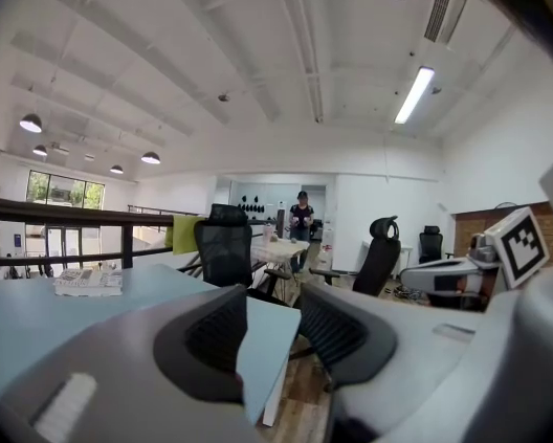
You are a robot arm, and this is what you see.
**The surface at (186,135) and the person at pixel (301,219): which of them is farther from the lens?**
Probably the surface at (186,135).

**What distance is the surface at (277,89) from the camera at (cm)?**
About 251.2 centimeters from the camera.

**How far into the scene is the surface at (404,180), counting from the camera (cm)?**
The surface at (404,180) sits about 270.5 centimeters away.

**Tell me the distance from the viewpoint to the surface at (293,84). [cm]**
231.2 centimeters, roughly.

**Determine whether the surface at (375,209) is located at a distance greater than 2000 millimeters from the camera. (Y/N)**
Y.

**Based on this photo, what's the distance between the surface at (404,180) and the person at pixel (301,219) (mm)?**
That's roughly 2422 millimeters.

